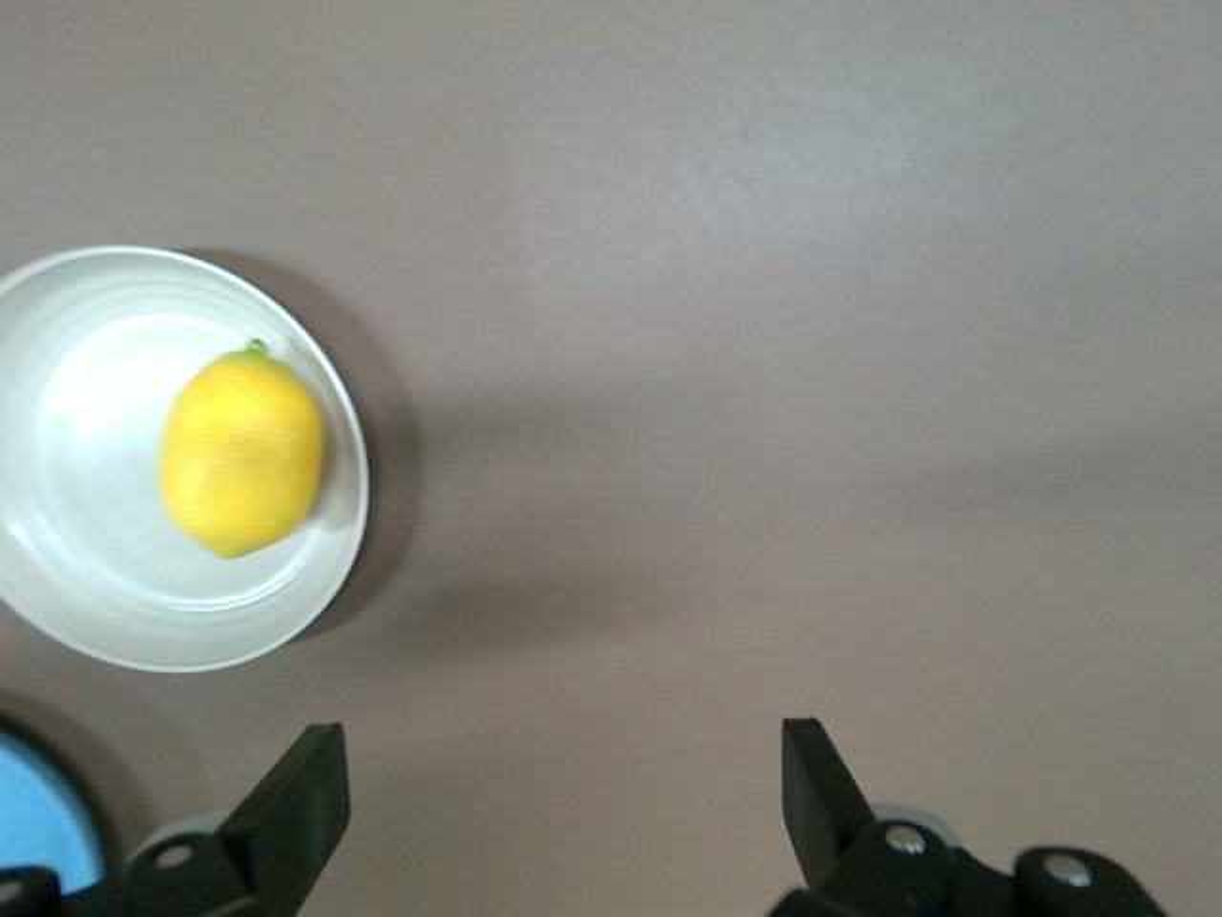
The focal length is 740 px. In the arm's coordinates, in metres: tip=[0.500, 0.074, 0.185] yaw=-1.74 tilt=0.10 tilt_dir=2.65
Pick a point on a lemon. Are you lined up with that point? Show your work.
Lemon: at (239, 469)
Where the gripper would land: (601, 497)
Gap right in the image ≈ -0.143 m
Gap up in the image ≈ 0.030 m
Image right, in the arm's axes = (cos(yaw), sin(yaw)) = (cos(-1.74), sin(-1.74)) = (-0.168, -0.986)
Image up, in the arm's axes = (-sin(yaw), cos(yaw)) = (0.986, -0.168)
Move = gap right × image right + gap up × image up = -0.143 × (-0.168, -0.986) + 0.030 × (0.986, -0.168) = (0.054, 0.136) m
Target = tip + move = (0.500, 0.074) + (0.054, 0.136) = (0.554, 0.210) m
Length of the move = √(0.054² + 0.136²) = 0.146 m
Lined up (within 0.02 m)? 0.146 ≥ 0.02, so no
